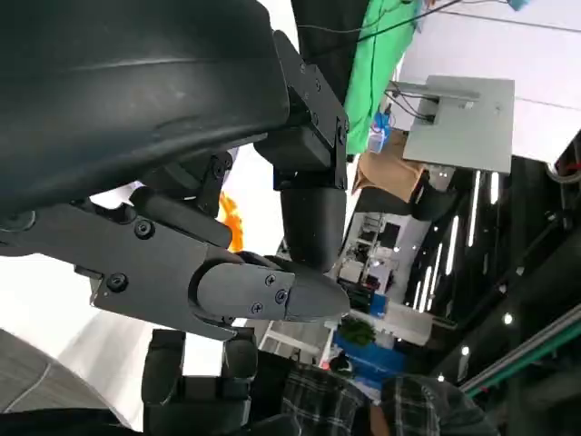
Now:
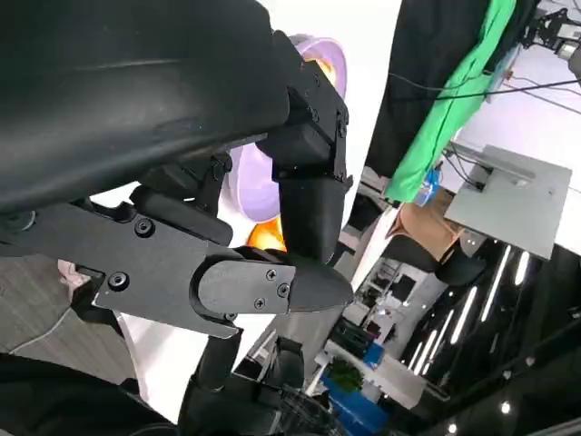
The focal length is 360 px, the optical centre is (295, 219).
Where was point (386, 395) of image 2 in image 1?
[399, 339]
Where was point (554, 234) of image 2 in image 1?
[510, 147]
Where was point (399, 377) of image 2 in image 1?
[407, 319]
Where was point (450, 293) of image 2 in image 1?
[435, 228]
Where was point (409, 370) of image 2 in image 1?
[415, 309]
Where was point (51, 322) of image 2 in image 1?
[39, 370]
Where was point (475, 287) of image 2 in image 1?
[456, 216]
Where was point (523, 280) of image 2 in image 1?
[498, 198]
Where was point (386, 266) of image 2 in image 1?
[369, 219]
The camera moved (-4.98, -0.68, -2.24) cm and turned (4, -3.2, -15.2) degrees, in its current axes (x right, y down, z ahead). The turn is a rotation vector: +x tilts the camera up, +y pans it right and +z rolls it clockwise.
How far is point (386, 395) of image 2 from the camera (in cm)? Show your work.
In image 1: (399, 339)
Lens distortion: small
With the camera's turn undone = (399, 339) rotated by (-4, 3.2, 15.2) degrees = (384, 397)
Shift in x = 384 - 386 = -2 px, too small to triangulate
Depth by eye ~ 548.7 cm
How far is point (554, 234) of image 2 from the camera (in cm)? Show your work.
In image 1: (510, 147)
Lens distortion: small
With the camera's turn undone = (510, 147) rotated by (-4, 3.2, 15.2) degrees = (545, 233)
Shift in x = 545 - 554 = -9 px, too small to triangulate
Depth by eye ~ 122.3 cm
